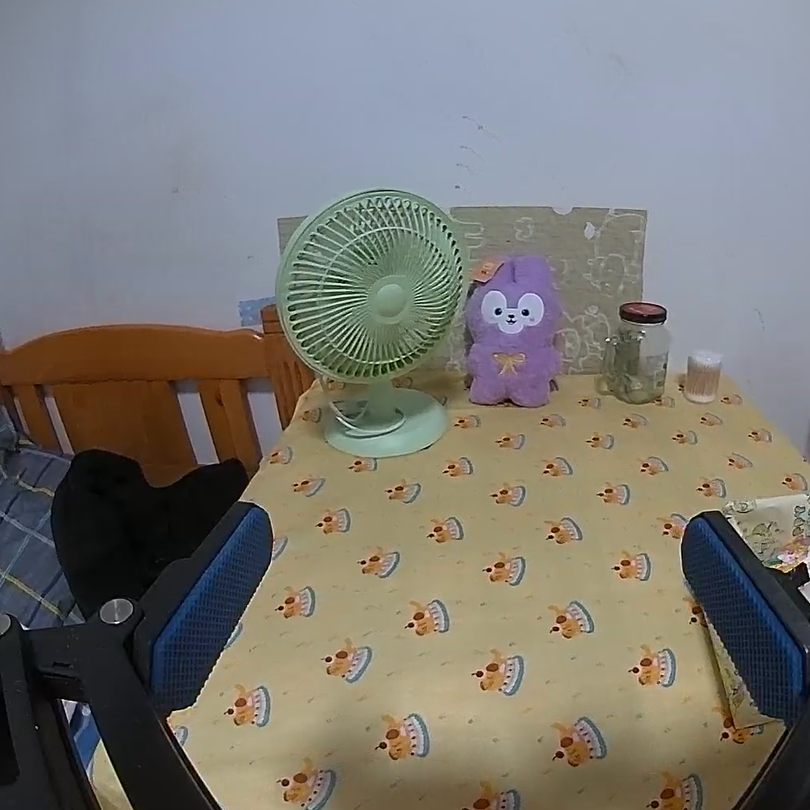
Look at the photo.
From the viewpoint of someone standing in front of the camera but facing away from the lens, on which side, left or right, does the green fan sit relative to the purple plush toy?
Left.
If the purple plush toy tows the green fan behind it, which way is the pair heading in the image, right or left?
Right.
